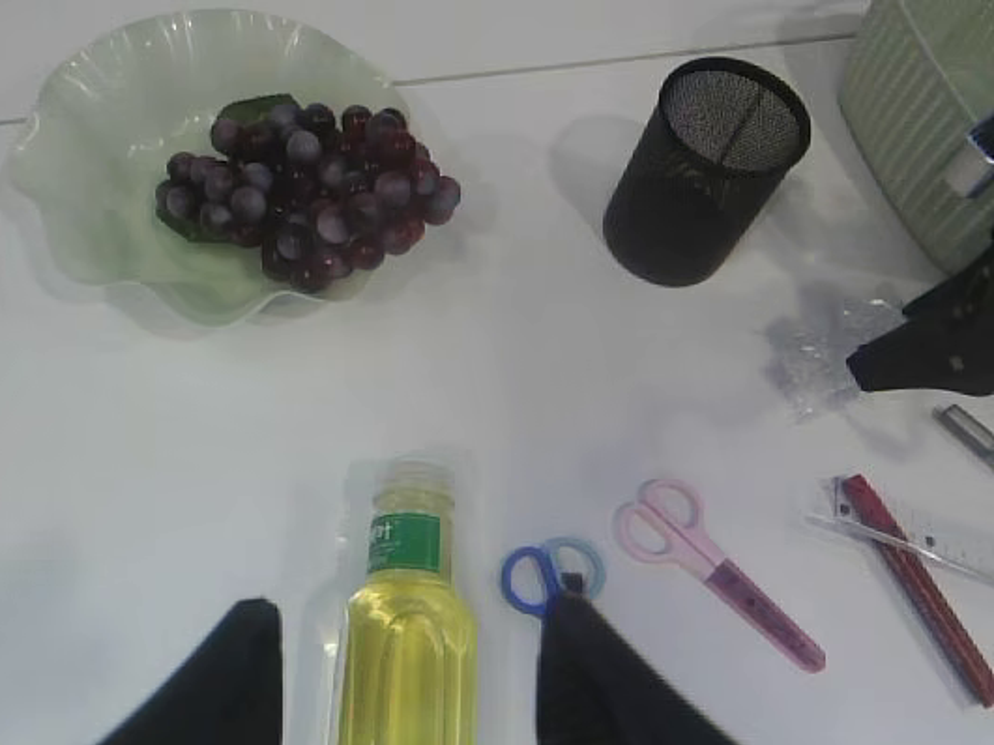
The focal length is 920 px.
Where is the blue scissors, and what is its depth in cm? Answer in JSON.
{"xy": [547, 556], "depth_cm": 47.7}
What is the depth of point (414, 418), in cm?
50.9
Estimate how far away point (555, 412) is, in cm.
51.9
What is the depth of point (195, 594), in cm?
45.5
